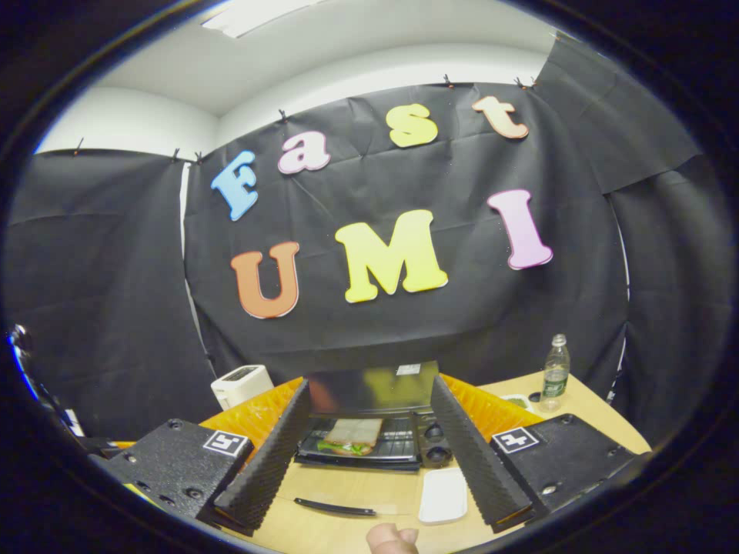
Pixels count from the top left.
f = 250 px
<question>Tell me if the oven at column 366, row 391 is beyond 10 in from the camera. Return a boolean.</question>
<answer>true</answer>
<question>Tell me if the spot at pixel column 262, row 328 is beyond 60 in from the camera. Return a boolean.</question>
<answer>false</answer>
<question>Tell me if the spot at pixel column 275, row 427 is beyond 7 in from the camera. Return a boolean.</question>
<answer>false</answer>
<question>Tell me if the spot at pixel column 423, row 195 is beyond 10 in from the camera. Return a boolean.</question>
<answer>true</answer>
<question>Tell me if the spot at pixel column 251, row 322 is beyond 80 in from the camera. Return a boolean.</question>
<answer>false</answer>
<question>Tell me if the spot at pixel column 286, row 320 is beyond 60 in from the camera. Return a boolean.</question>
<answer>false</answer>
